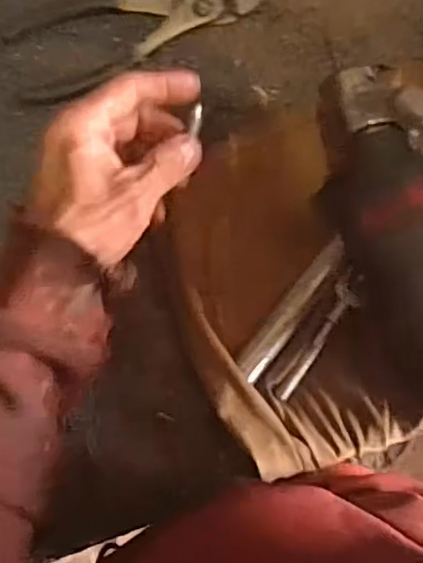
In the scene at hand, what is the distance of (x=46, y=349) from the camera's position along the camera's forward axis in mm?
322

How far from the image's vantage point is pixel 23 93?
1.560 feet

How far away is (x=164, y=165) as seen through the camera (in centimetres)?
34.4

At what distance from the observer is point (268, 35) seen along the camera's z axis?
0.47 m

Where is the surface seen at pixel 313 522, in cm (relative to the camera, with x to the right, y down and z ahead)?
(6.5, 15.6, 39.2)

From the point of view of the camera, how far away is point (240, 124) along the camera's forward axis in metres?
0.47

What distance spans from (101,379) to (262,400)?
129 millimetres

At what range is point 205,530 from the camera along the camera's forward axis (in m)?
0.40

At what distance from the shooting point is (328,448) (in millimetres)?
459

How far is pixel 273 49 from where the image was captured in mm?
475

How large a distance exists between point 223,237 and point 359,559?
23.6 centimetres

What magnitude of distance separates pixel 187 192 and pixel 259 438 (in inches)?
7.44

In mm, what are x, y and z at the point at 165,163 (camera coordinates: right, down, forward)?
(-27, -66, 345)

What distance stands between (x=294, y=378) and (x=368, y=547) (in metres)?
0.13

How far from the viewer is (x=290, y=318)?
0.44 m

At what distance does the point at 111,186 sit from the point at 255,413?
0.677 ft

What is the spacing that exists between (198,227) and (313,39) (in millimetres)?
172

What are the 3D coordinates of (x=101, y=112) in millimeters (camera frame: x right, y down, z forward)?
(-61, -92, 335)
